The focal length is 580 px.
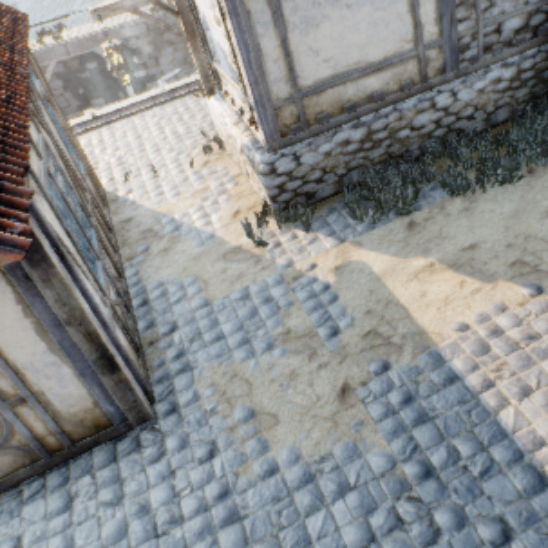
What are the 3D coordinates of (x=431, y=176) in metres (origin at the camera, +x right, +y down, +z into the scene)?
(2.36, -1.47, 8.41)

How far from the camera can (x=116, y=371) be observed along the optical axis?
19.6 feet

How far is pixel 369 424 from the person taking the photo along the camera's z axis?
576 centimetres

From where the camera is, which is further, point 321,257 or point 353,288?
point 321,257

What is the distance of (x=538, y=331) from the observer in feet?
19.7

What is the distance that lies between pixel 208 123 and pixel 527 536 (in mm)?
9661

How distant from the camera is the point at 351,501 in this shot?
524 centimetres

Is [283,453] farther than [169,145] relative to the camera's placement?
No

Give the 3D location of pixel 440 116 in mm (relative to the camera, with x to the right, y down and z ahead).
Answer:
(2597, -2454, 8691)

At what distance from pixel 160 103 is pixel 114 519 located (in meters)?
10.00

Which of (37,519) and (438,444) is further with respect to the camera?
(37,519)

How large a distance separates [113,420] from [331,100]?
511 centimetres

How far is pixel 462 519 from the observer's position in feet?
15.9

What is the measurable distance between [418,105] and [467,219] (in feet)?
6.69

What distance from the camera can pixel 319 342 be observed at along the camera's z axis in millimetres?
6721

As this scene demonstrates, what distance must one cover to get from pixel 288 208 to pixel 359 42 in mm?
2592

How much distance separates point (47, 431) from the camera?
6152 millimetres

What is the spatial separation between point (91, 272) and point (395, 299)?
3474 millimetres

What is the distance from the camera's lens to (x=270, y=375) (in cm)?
656

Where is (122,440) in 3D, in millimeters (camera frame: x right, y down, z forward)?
(-1603, 1760, 6443)

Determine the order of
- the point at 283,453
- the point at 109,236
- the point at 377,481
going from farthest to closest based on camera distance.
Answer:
the point at 109,236 > the point at 283,453 > the point at 377,481

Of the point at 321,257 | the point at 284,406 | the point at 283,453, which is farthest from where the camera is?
the point at 321,257

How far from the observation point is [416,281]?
704cm
